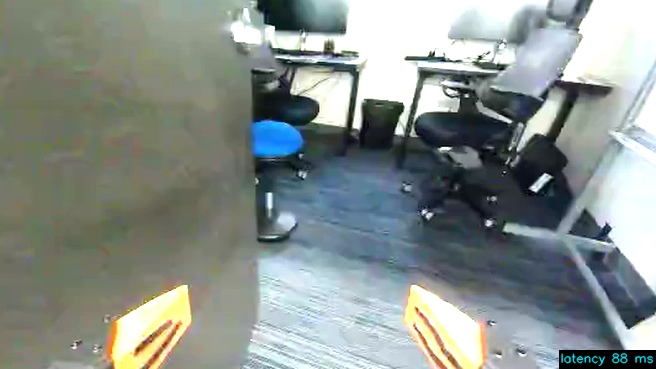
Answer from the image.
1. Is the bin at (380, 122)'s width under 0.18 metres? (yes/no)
no
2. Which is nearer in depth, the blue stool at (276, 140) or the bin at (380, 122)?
the blue stool
